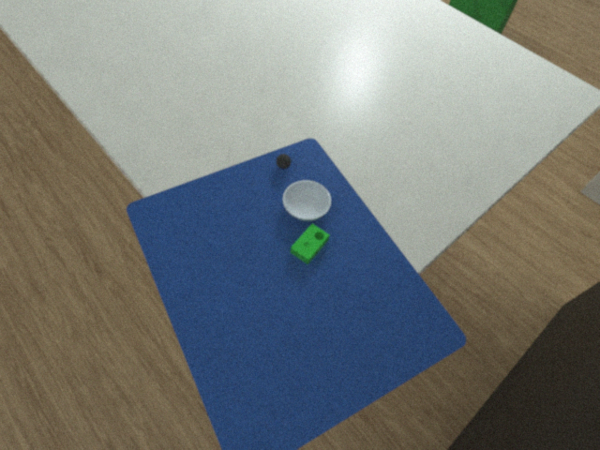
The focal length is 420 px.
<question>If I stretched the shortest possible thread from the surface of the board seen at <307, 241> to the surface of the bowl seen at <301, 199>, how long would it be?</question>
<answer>0.6 centimeters</answer>
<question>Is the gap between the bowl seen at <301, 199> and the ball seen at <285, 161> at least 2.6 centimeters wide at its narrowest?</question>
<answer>Yep</answer>
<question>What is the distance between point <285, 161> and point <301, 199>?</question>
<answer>8.5 centimeters</answer>
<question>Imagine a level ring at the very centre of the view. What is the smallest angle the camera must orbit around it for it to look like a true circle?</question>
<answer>33°</answer>
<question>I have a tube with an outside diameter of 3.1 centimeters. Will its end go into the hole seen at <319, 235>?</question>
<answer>Nope</answer>
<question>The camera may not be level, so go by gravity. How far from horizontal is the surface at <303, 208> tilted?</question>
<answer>0°</answer>
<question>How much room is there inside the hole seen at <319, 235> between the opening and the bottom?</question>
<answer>1.3 centimeters</answer>
